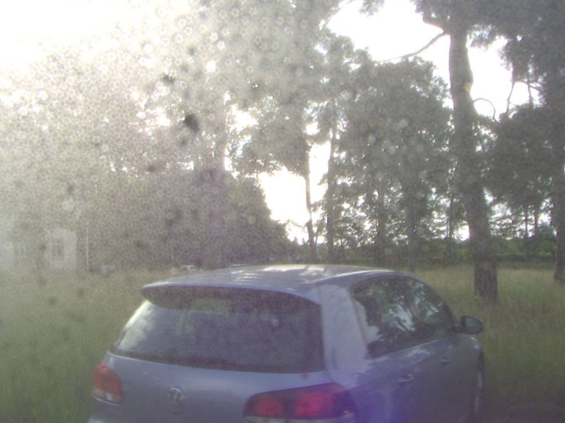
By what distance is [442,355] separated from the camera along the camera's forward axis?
152 inches

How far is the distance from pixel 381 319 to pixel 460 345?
148 cm

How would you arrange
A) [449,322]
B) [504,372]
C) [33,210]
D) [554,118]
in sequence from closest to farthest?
[449,322], [504,372], [554,118], [33,210]

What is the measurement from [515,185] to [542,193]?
8.04 feet

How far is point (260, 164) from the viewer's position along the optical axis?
21248 mm

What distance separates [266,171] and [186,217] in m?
4.12

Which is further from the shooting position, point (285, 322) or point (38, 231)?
point (38, 231)

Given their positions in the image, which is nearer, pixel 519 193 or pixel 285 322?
pixel 285 322

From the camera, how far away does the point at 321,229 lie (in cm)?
5196

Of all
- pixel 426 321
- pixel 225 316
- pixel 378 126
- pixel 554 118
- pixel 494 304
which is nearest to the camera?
pixel 225 316

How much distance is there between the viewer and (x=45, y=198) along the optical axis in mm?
26802

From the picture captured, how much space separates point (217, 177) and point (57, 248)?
43.1 m

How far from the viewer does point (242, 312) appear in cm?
291

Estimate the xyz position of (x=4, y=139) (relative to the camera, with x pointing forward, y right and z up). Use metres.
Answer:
(27.47, -13.34, 3.31)

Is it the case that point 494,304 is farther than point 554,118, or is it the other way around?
point 494,304

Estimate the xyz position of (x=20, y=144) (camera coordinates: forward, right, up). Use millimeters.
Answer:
(25901, -11832, 2902)

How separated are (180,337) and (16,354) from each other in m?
3.18

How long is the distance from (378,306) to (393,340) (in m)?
0.24

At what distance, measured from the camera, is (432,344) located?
149 inches

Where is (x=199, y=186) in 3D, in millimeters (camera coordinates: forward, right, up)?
(21654, -3104, 910)

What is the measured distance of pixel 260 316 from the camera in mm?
2914

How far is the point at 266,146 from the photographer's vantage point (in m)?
21.1

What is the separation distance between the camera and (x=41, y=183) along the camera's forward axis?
86.4ft
